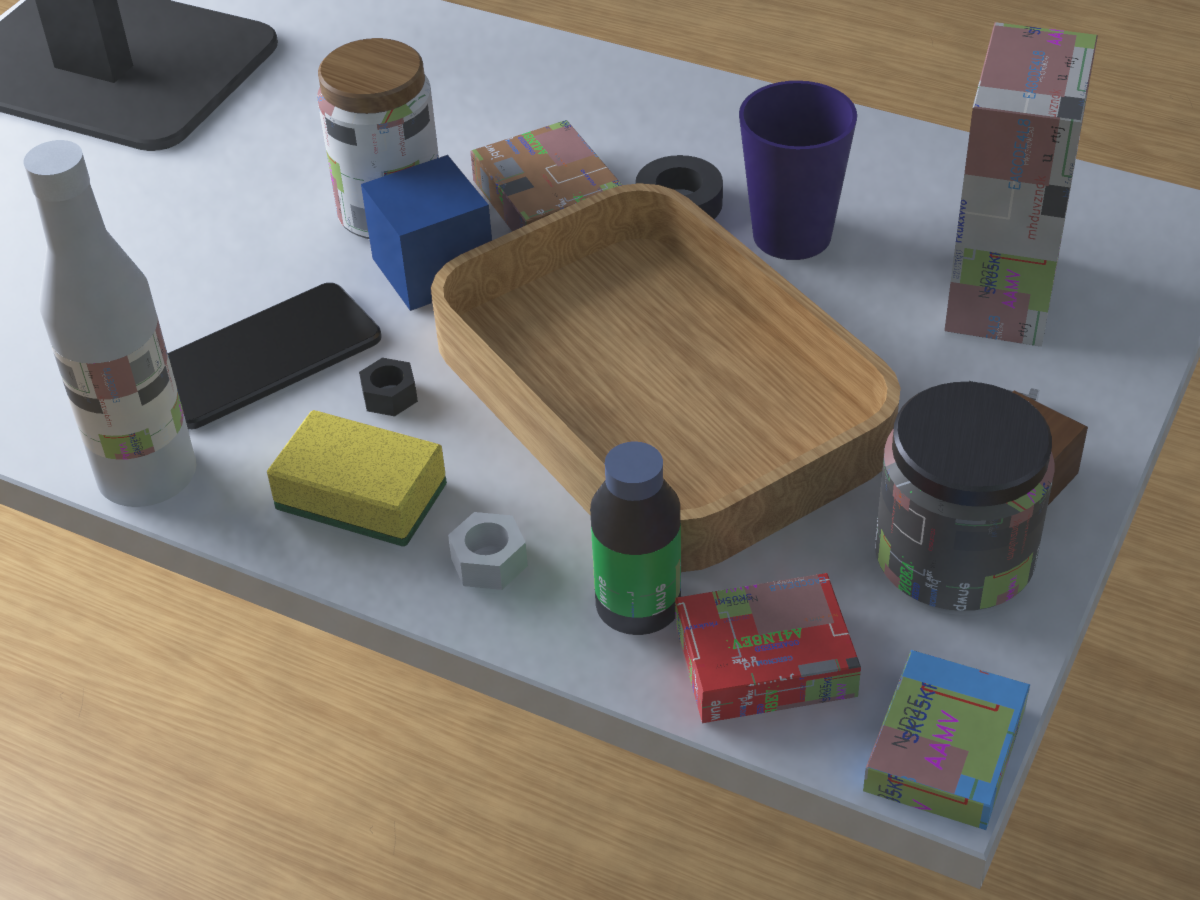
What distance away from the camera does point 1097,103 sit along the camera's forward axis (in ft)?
8.271

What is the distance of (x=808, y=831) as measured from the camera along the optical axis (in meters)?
1.729

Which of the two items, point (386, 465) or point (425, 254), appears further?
point (425, 254)

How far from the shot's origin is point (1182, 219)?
125.7cm

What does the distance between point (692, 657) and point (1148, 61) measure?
187.7 centimetres

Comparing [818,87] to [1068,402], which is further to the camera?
[818,87]

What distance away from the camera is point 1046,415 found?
107.2 centimetres

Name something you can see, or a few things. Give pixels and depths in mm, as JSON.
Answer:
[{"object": "box", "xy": [766, 647], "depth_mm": 977}, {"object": "bottle", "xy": [636, 542], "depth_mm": 967}]

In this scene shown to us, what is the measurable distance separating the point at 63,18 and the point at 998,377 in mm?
732

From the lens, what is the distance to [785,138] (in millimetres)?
1239

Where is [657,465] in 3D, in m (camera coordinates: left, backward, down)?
(-0.029, -0.956, 0.008)

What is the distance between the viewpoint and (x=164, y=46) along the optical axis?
56.40 inches

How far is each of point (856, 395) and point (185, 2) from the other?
27.10 inches

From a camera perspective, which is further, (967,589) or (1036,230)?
(1036,230)

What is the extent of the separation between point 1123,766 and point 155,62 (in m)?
1.081

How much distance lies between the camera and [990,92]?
1073mm

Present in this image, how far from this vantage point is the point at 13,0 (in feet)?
9.204

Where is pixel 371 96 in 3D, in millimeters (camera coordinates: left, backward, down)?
(145, -1184, -224)
